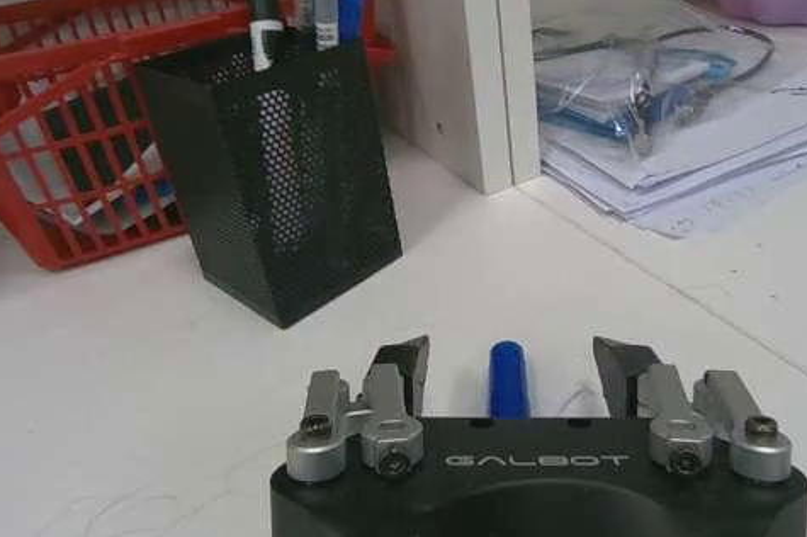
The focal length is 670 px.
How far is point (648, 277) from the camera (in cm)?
29.2
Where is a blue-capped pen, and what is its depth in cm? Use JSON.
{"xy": [505, 376], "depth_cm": 22.7}
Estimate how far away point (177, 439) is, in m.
0.236
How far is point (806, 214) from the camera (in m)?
0.323
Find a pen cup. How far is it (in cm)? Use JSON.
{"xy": [276, 179], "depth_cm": 26.3}
